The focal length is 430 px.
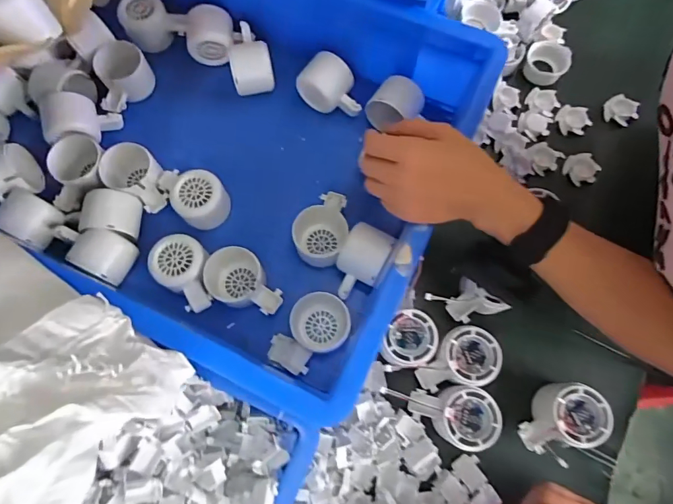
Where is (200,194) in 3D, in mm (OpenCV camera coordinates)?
(-149, -63, 470)

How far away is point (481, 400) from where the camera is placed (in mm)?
415

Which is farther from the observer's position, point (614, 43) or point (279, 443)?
point (614, 43)

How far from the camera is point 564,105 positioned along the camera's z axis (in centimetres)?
55.3

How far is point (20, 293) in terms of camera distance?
0.331 m

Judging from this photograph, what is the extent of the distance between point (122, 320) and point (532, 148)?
496 millimetres

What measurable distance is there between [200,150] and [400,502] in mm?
449

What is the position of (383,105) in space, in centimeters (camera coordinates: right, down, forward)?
(5.4, -16.9, 49.3)

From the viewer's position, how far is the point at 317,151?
537mm

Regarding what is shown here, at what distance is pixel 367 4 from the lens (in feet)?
1.509

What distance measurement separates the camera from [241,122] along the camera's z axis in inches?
21.46

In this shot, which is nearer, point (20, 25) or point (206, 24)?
point (20, 25)

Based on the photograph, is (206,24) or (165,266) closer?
(165,266)

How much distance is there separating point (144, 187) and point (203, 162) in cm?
7.7

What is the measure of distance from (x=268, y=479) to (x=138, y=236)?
0.948ft

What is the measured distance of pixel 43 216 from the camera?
467 millimetres

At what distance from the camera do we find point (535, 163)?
1.741ft

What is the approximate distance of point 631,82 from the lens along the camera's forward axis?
1.842ft

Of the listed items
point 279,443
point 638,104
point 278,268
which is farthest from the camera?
point 638,104

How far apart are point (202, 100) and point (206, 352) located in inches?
13.96

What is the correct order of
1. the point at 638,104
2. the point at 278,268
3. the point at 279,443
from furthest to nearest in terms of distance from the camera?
the point at 638,104
the point at 278,268
the point at 279,443

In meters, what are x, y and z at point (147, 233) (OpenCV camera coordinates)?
(-0.213, -0.020, 0.483)

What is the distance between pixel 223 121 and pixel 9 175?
24.1 centimetres
